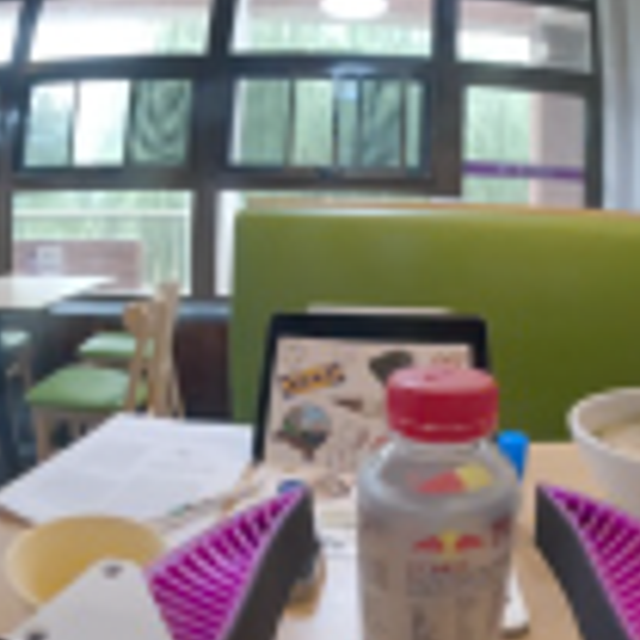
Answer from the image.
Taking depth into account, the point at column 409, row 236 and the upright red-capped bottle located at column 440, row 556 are 39.9 inches apart.
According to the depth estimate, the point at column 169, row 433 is 24.4 inches from the camera.
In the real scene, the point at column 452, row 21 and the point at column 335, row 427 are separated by 112.9 inches, point to point.
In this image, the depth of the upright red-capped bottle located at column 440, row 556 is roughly 5.7 inches.
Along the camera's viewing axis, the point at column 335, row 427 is 21.6 inches out.
